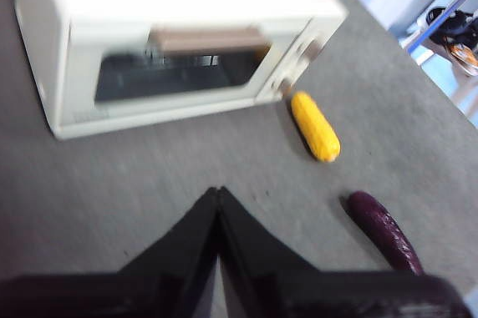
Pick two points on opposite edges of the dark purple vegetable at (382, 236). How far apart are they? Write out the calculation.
Physical size: about 4.2 cm
Edge pixels: (374, 244), (397, 225)
Size in pixels = sqrt((397 - 374)^2 + (244 - 225)^2) = 30 px
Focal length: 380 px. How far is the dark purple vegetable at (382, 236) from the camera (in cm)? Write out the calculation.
Depth = focal length * physical size / size in pixels = 380 * 4.2 / 30 = 53.2 cm
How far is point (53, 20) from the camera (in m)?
0.338
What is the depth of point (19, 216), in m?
0.405
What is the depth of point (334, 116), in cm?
69.6
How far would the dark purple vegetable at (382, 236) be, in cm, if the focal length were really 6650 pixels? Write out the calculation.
Depth = focal length * physical size / size in pixels = 6650 * 4.2 / 30 = 931.0 cm
